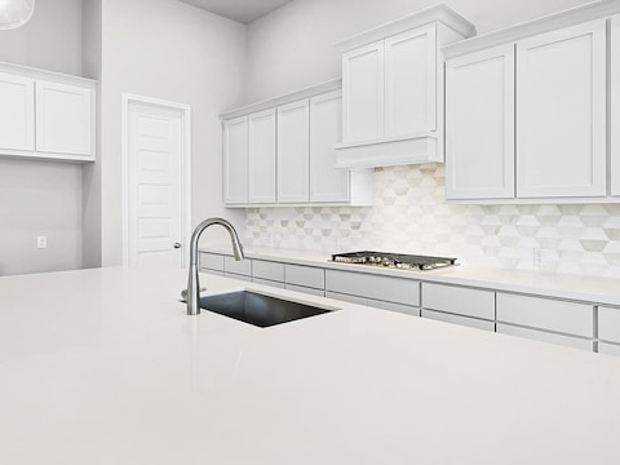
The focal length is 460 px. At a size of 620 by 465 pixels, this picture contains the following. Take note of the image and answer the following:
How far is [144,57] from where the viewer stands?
4.57m

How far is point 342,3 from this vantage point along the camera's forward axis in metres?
4.25

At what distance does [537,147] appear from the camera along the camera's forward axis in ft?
8.27

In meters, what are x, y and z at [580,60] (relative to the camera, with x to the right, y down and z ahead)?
(1.42, -0.90, 2.35)

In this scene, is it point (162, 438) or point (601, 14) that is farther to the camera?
point (601, 14)

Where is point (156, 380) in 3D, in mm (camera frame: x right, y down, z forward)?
(-337, 327, 1041)

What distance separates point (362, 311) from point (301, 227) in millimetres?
3042

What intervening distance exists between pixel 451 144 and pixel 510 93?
0.47 meters

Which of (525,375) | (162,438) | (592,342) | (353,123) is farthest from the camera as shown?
(353,123)

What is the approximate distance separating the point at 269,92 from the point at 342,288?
108 inches

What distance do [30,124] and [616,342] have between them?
4.43 metres

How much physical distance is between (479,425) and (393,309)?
7.20 ft

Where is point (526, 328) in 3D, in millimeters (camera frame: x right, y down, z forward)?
(1096, 487, 2284)

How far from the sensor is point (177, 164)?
4.94 m

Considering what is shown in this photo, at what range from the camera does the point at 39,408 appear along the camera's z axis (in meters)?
0.91

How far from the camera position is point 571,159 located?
7.83 feet

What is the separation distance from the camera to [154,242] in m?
4.76

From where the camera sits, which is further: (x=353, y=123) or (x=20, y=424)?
(x=353, y=123)

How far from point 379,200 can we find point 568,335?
200 cm

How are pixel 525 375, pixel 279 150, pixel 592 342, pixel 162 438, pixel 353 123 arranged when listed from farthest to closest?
pixel 279 150 > pixel 353 123 > pixel 592 342 > pixel 525 375 > pixel 162 438

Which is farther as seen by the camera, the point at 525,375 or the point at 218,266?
the point at 218,266

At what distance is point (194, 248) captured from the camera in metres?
1.68

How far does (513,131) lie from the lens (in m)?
2.62
